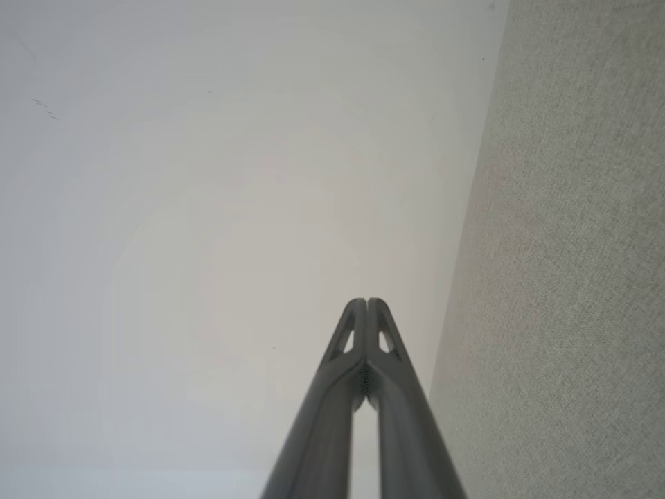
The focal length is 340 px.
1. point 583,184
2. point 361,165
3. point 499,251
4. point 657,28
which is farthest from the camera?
point 361,165

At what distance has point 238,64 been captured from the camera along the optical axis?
1.620 feet

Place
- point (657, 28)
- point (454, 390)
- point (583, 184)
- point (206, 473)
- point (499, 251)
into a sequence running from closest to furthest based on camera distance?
point (657, 28) → point (583, 184) → point (499, 251) → point (454, 390) → point (206, 473)

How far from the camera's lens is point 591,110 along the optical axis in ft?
0.560

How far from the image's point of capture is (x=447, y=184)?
559 millimetres

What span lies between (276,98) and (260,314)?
379mm

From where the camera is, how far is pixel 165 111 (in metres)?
0.508

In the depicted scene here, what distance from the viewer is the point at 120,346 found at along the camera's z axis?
690mm

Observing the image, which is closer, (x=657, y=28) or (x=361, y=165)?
(x=657, y=28)

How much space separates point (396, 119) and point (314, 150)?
13.4cm

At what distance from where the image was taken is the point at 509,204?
0.863 ft

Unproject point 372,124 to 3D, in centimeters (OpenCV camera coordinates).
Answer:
(6.1, -19.1, 52.0)

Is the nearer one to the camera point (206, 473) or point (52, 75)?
point (52, 75)

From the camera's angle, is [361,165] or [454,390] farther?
[361,165]

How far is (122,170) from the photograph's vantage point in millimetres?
545

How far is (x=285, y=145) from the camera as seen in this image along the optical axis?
541 millimetres

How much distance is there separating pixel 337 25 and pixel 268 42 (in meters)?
0.099

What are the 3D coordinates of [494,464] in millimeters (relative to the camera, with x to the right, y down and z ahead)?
(141, 187, 287)

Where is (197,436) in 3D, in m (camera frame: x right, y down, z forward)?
(-0.300, 0.417, 0.791)

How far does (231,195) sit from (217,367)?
365mm

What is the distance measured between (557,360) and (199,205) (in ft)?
1.747

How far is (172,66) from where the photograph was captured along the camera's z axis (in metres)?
0.483

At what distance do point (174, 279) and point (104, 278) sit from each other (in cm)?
11.5
